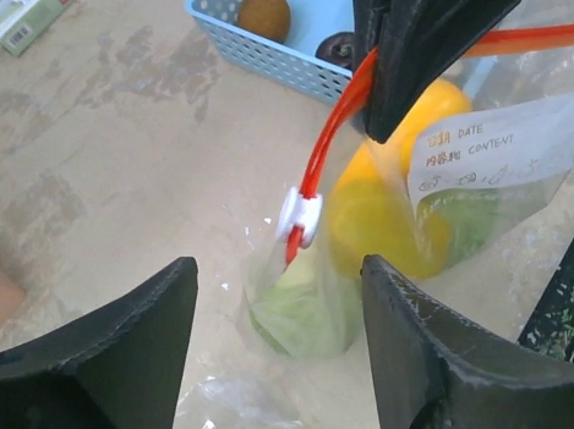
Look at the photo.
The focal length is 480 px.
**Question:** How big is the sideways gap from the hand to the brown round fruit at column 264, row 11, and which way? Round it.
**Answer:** left 3 cm

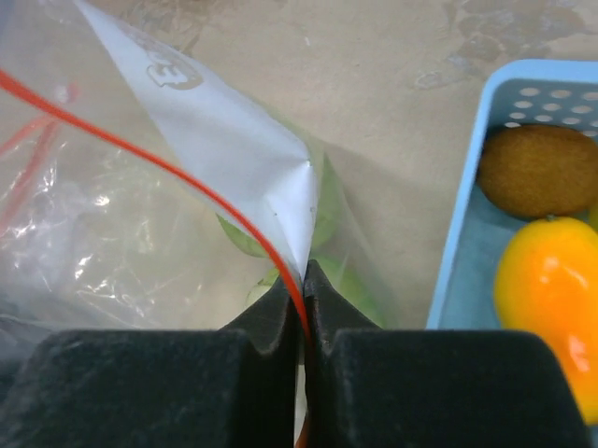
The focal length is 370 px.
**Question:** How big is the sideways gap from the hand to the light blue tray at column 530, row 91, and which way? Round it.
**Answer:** right 12 cm

